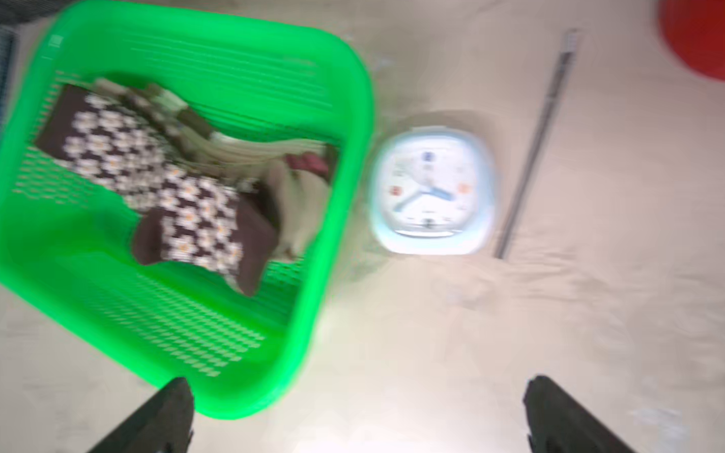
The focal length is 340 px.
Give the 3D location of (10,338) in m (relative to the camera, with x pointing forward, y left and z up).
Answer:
(0.449, 0.458, -0.135)

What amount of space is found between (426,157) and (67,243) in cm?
40.5

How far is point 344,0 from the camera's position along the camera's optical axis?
35.3 centimetres

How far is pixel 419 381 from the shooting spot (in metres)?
0.29

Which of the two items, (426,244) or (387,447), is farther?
(387,447)

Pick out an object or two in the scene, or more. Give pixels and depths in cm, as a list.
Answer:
- thin dark stick (537, 142): 28.5 cm
- white clock (431, 192): 27.6 cm

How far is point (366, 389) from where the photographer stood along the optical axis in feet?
1.01

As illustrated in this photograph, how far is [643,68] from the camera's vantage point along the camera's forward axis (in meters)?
0.27

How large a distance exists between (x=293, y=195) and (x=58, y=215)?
1.044 ft

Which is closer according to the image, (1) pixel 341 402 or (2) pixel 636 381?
(2) pixel 636 381

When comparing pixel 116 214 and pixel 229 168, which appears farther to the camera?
pixel 116 214

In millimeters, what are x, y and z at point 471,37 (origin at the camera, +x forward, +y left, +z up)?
(309, -101, 164)

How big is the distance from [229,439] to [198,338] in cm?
11.4

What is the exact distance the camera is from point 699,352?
24.4cm

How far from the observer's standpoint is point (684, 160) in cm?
25.5

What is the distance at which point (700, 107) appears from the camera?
255mm

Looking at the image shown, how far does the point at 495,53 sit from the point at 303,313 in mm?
263

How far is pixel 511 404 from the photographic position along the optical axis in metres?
0.27
